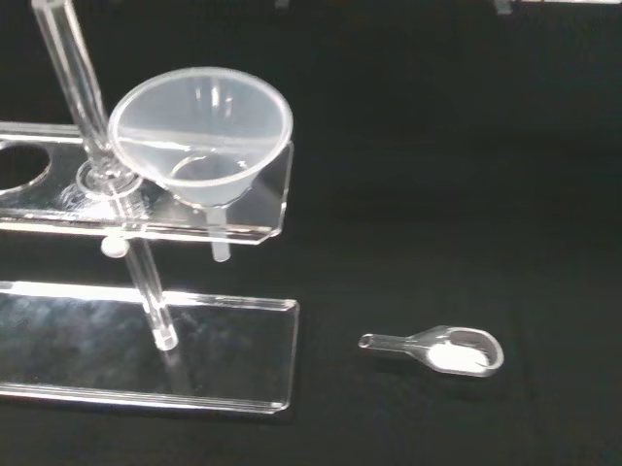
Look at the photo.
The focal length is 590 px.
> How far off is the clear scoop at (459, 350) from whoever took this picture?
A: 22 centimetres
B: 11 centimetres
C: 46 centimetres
C
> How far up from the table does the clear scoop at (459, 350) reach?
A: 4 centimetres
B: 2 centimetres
B
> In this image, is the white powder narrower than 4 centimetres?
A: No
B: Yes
B
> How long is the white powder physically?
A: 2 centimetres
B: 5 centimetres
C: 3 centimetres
B
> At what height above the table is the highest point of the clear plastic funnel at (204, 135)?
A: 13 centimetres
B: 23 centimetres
B
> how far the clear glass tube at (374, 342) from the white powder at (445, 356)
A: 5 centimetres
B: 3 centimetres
A
